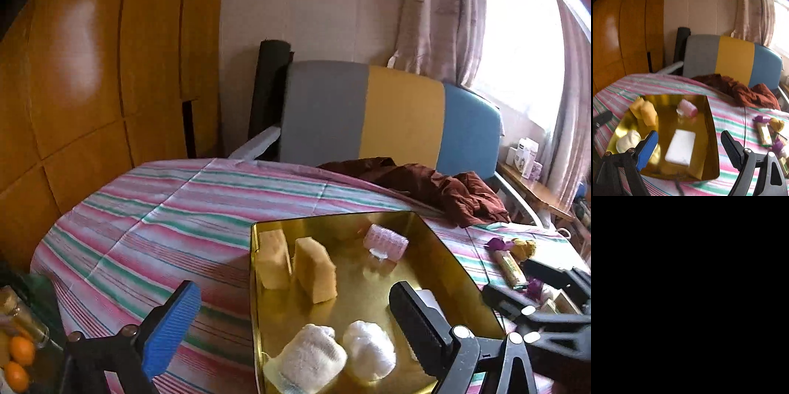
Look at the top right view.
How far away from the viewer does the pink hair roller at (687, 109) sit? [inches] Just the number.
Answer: 12.1
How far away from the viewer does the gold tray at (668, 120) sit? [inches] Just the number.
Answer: 12.0
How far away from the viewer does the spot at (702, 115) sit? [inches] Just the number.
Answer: 12.8
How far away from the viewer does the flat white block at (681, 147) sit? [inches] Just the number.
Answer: 7.9
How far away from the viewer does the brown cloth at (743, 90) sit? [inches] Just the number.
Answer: 15.0
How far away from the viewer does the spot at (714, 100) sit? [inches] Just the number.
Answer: 16.0
